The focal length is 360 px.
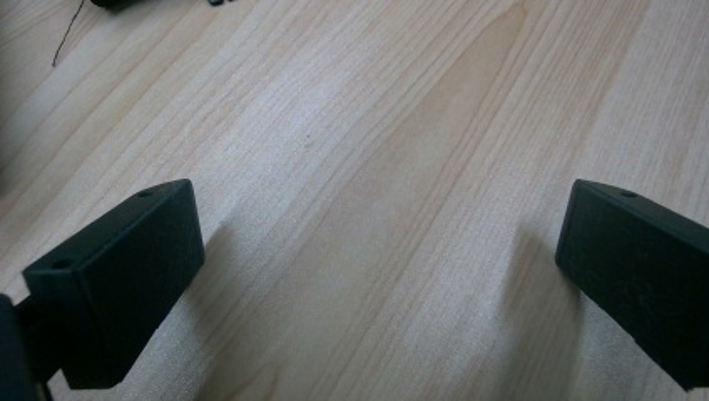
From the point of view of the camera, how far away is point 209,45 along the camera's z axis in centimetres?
12.2

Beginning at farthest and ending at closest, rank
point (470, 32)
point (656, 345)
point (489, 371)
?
point (470, 32)
point (489, 371)
point (656, 345)

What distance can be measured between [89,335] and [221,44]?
101 millimetres

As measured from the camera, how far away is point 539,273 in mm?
93

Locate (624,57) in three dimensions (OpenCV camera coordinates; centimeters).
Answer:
(9.3, -4.8, 12.2)

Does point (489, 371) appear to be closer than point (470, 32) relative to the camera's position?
Yes

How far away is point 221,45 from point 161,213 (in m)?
0.077

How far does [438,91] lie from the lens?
115 mm

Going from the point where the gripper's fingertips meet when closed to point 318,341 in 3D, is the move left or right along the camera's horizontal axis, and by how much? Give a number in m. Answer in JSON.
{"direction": "left", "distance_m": 0.019}

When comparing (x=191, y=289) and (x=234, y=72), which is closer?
(x=191, y=289)

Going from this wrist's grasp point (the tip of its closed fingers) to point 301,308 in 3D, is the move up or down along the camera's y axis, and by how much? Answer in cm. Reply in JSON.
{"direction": "down", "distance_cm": 2.0}

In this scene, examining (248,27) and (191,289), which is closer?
(191,289)

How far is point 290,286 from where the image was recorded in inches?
3.58

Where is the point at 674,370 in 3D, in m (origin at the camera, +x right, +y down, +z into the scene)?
(0.054, 0.029, 0.060)

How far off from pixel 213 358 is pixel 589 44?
0.152 meters

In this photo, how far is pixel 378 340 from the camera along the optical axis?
8.6cm

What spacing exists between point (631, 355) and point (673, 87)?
89 mm

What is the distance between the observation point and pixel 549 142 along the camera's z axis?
4.26 inches

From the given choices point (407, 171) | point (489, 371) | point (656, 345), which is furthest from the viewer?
point (407, 171)

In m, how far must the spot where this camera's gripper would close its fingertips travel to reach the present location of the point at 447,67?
0.055

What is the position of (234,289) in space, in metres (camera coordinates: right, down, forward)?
(-0.030, 0.023, 0.091)

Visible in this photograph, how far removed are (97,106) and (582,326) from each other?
0.495 feet

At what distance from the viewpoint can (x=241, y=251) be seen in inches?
3.72

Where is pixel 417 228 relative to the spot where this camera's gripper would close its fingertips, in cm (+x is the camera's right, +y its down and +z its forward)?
(0.7, 0.1, -1.5)

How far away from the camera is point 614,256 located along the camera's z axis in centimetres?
7.0

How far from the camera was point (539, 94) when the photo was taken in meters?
0.115
